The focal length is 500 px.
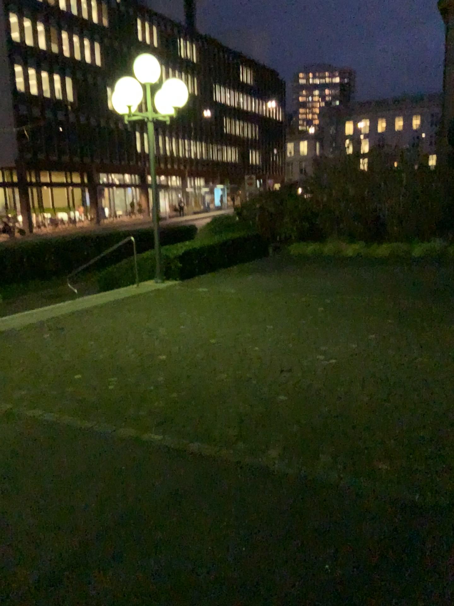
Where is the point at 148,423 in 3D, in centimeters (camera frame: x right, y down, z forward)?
(-54, 90, 356)

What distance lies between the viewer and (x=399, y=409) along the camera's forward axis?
11.8 feet

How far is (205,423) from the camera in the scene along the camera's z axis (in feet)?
11.5

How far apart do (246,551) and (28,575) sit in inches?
37.2

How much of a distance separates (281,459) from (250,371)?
4.90ft

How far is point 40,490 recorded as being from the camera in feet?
9.19

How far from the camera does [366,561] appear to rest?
7.07 feet

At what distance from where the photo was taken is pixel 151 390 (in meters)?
4.14

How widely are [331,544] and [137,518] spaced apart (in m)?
0.95

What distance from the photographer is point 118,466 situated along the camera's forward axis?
301 centimetres

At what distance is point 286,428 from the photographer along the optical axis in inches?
134

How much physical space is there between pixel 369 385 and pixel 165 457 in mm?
1796

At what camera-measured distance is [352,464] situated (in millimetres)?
2926

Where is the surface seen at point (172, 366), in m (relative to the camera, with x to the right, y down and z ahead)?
(-0.49, 0.65, 4.67)

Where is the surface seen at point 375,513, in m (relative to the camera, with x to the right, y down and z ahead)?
(0.73, 1.06, 2.47)

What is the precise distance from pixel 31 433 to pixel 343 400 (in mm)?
2258

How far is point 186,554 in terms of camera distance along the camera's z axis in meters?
2.26
